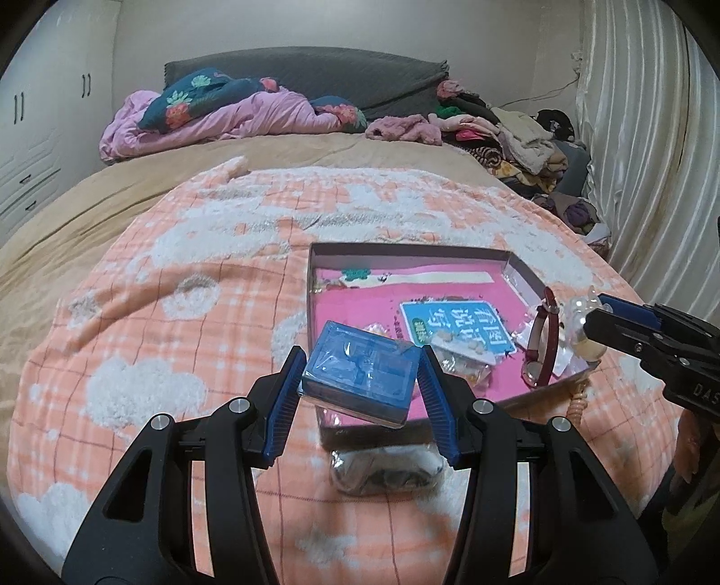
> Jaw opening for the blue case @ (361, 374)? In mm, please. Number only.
40
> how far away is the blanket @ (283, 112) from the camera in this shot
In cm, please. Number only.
115.5
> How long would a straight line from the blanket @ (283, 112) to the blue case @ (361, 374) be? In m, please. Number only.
1.440
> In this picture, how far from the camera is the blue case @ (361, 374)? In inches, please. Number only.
3.8
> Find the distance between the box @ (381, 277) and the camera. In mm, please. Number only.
348
